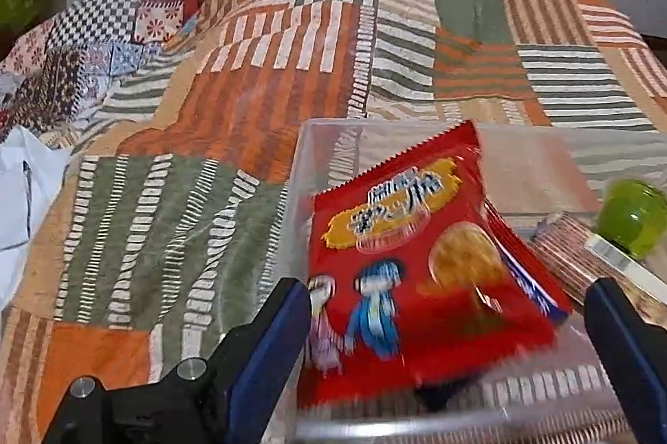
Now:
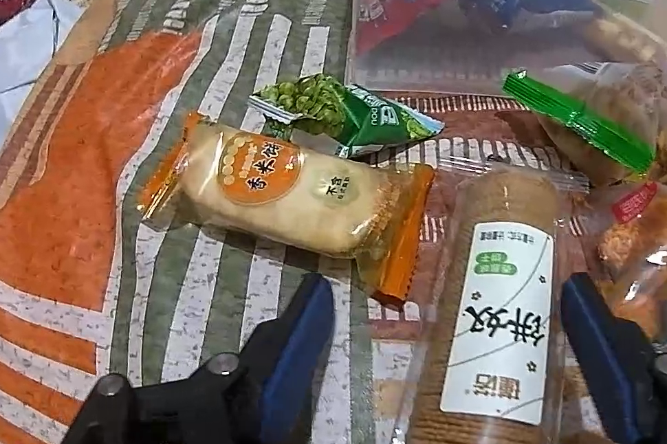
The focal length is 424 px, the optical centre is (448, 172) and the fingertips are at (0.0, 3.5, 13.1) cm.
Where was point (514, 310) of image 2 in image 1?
out of view
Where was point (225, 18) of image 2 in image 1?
[169, 332]
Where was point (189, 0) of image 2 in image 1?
[129, 285]
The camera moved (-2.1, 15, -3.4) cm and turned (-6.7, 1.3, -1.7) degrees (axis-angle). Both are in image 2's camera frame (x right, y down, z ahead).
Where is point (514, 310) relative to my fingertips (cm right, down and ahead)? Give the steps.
In image 1: out of view, so can't triangulate
Depth ≈ 10.6 cm
Right of the camera ≈ 1.7 cm
Down from the camera ≈ 3.6 cm
From the fingertips = (right, down, depth) - fingertips = (1.7, 3.6, 10.6) - (0.0, 3.5, 13.1) = (1.7, 0.1, -2.5) cm
If I closed now, would that point be between the fingertips? yes
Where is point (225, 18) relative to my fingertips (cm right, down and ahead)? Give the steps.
In image 1: (169, 332)
Lens distortion: too large to triangulate
Depth ≈ 21.8 cm
Right of the camera ≈ -13.5 cm
Down from the camera ≈ -9.3 cm
From the fingertips = (right, down, depth) - fingertips = (-13.5, -9.3, 21.8) - (0.0, 3.5, 13.1) = (-13.5, -12.8, 8.7) cm
If I closed now, would that point be between the fingertips? no
